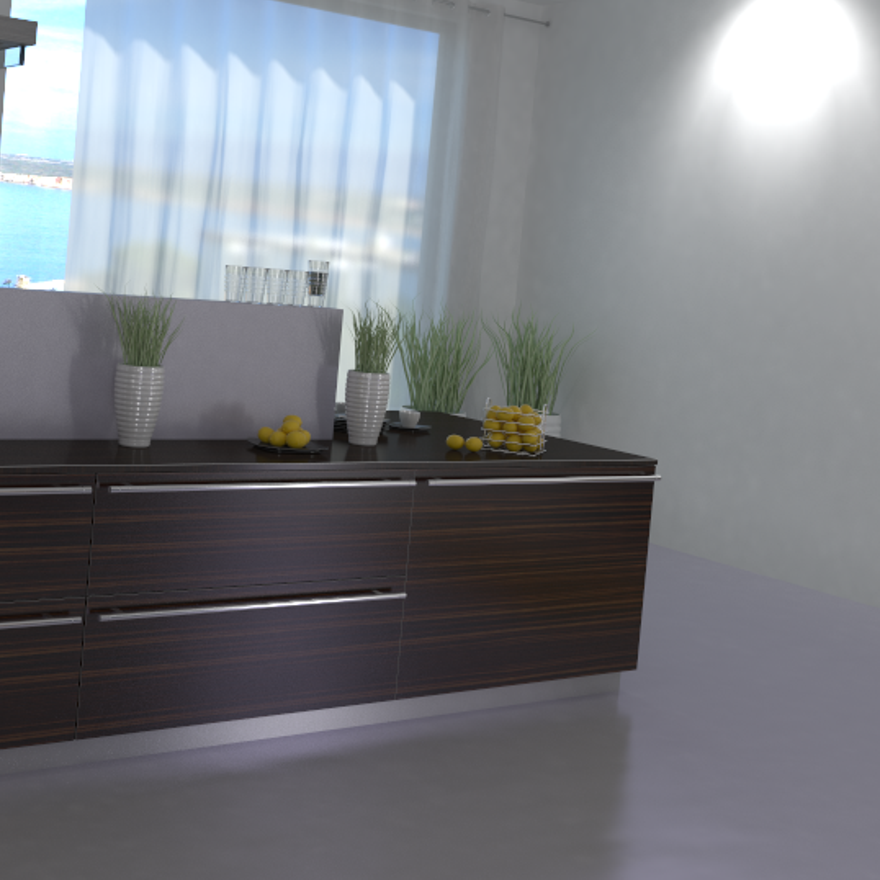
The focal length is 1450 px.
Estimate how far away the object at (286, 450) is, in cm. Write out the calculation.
Edge pixels: (250, 447), (328, 449)
Real size: about 24.9 cm
Size in the image = sqrt((328 - 250)^2 + (449 - 447)^2) = 78 px
Depth = focal length * real size / size in the image = 1450 * 24.9 / 78 = 462.9 cm
